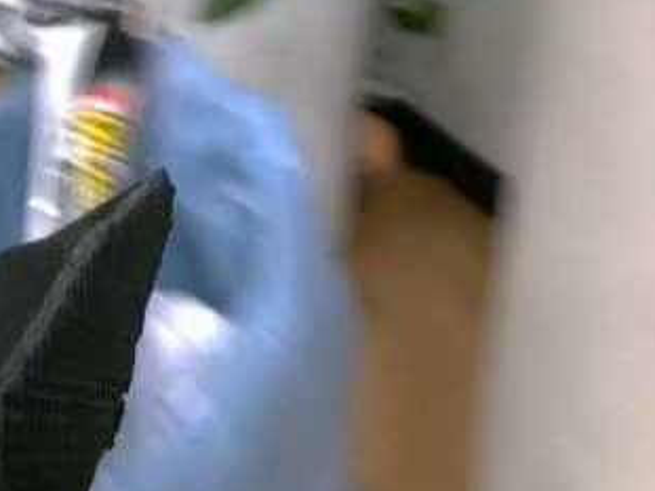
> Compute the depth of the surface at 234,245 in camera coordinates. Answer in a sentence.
From the lens, the surface at 234,245 is about 11.4 in away.
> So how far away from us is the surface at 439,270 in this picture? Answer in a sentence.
The distance between the camera and the surface at 439,270 comes out to 37.3 in.
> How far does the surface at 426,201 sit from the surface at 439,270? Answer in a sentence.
Going straight from the surface at 439,270 to the surface at 426,201 covers 6.1 in.
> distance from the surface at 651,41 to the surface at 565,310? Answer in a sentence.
The surface at 565,310 lies at a distance from the surface at 651,41 of about 3.5 in.
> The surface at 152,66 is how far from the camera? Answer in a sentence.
From where the picture was taken, the surface at 152,66 is about 13.0 in away.
